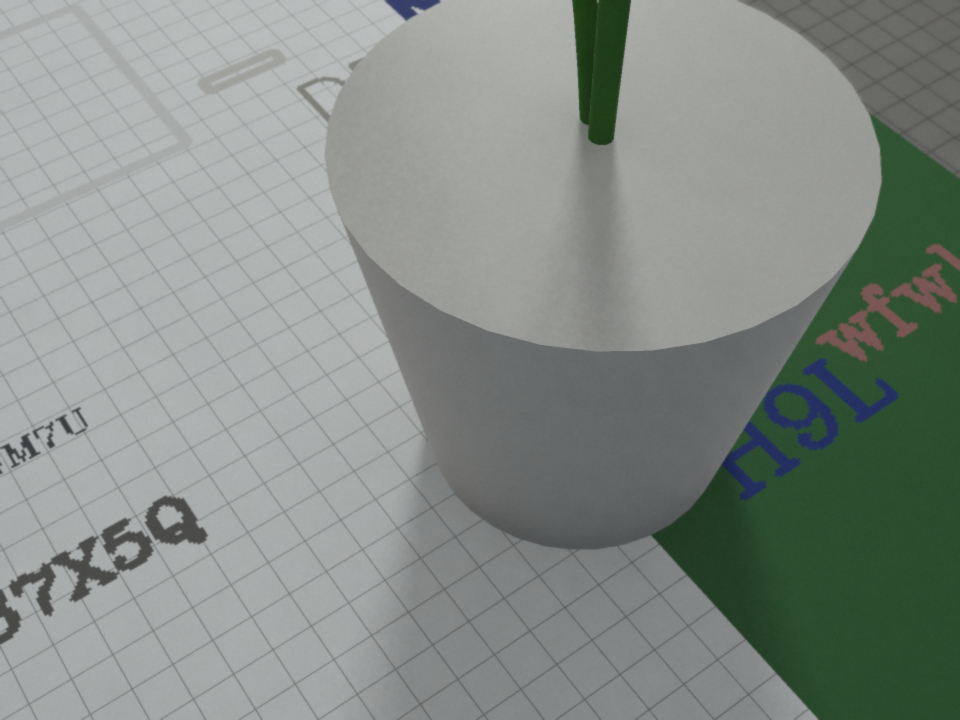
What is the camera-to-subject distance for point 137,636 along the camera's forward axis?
0.753 feet

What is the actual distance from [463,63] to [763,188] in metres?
0.056

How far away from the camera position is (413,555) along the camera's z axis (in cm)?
24.0

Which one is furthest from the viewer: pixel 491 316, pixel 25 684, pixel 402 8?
pixel 402 8

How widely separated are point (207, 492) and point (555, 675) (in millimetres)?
80

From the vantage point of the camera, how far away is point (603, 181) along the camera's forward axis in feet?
0.623

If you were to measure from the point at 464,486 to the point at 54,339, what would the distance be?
0.341 ft

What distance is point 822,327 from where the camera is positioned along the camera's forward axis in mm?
274

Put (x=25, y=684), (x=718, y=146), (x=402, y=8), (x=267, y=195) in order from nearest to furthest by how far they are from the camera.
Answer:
1. (x=718, y=146)
2. (x=25, y=684)
3. (x=267, y=195)
4. (x=402, y=8)

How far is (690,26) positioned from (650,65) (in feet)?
0.043

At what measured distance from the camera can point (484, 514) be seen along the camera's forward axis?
24.1 cm

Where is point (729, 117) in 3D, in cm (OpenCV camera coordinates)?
(4.0, -3.9, 19.9)

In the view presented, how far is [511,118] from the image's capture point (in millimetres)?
199

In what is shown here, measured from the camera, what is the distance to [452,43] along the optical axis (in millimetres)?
211

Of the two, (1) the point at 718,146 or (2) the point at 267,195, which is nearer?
(1) the point at 718,146

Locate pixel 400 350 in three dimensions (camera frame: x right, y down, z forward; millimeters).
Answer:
(-13, -2, 205)

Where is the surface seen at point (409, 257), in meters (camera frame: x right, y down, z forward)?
(-0.010, -0.015, 0.180)

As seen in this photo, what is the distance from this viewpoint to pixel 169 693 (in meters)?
0.223

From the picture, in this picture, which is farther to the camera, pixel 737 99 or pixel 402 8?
pixel 402 8

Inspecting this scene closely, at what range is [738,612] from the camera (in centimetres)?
23.1

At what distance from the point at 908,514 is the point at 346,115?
13.6cm

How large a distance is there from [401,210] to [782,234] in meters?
0.057
